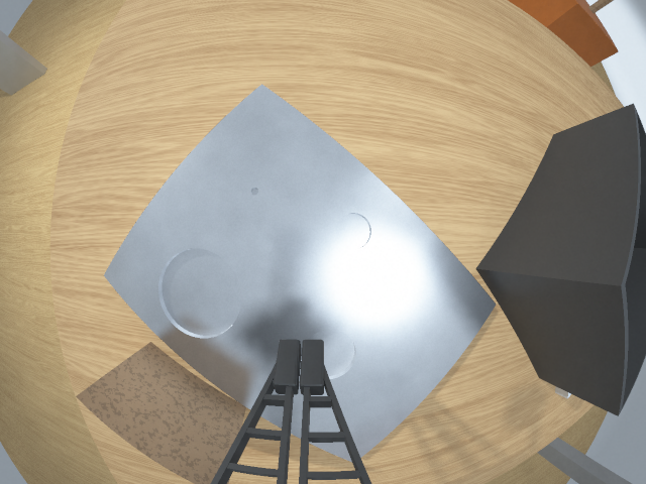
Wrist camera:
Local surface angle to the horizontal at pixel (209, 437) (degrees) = 90
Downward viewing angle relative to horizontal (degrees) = 83
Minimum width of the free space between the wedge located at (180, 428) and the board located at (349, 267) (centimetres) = 0.6
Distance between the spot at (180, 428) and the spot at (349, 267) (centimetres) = 12.2
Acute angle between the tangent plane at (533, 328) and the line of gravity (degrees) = 0
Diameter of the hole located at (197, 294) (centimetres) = 5.0
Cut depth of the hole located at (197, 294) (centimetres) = 0.4
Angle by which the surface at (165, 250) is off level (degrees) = 0
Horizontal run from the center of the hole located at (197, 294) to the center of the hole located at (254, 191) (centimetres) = 6.4
